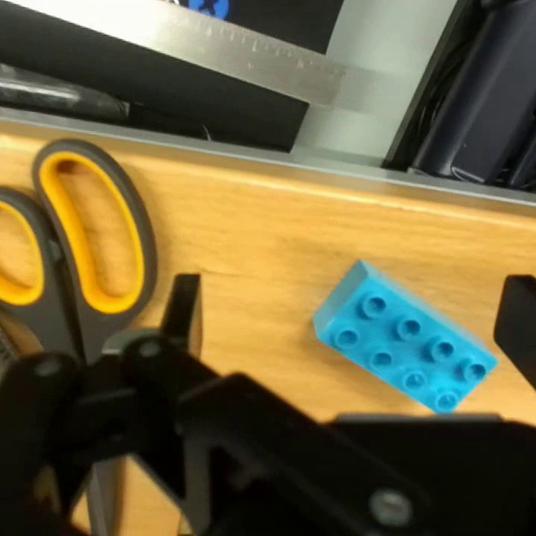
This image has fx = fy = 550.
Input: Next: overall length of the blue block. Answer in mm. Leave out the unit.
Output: 71
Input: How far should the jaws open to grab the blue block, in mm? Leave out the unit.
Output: 35
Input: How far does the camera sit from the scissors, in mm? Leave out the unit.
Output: 218
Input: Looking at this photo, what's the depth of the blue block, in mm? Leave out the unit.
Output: 211
